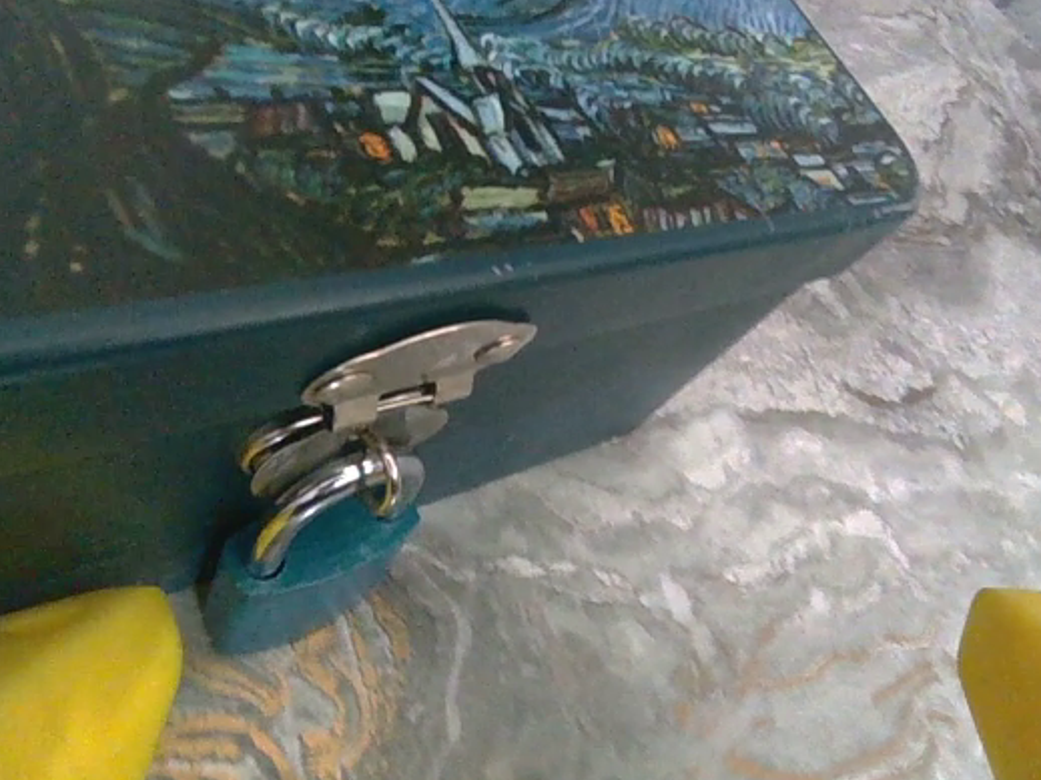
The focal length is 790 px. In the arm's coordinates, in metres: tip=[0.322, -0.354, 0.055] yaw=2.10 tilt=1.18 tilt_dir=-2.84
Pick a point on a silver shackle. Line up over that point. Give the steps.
Silver shackle: at (378, 476)
Spot straight below the gripper: (454, 704)
Error right in the picture ≈ -0.026 m
Error up in the picture ≈ 0.012 m
Picture right, in the arm's axes = (cos(yaw), sin(yaw)) = (cos(2.10), sin(2.10)) = (-0.505, 0.863)
Picture up, in the arm's axes = (-sin(yaw), cos(yaw)) = (-0.863, -0.505)
Move = error right × picture right + error up × picture up = -0.026 × (-0.505, 0.863) + 0.012 × (-0.863, -0.505) = (0.003, -0.028) m
Target = tip + move = (0.322, -0.354) + (0.003, -0.028) = (0.325, -0.382) m
Distance to move = √(0.003² + (-0.028)²) = 0.028 m
Lined up before moving (within 0.02 m)? 0.028 ≥ 0.02, so no
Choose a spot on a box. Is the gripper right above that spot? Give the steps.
Box: at (249, 127)
Spot straight below the gripper: (454, 704)
Error right in the picture ≈ -0.049 m
Error up in the picture ≈ 0.024 m
Picture right, in the arm's axes = (cos(yaw), sin(yaw)) = (cos(2.10), sin(2.10)) = (-0.505, 0.863)
Picture up, in the arm's axes = (-sin(yaw), cos(yaw)) = (-0.863, -0.505)
Move = error right × picture right + error up × picture up = -0.049 × (-0.505, 0.863) + 0.024 × (-0.863, -0.505) = (0.004, -0.054) m
Target = tip + move = (0.322, -0.354) + (0.004, -0.054) = (0.326, -0.408) m
Distance to move = √(0.004² + (-0.054)²) = 0.054 m
Lined up (within 0.02 m)? 0.054 ≥ 0.02, so no
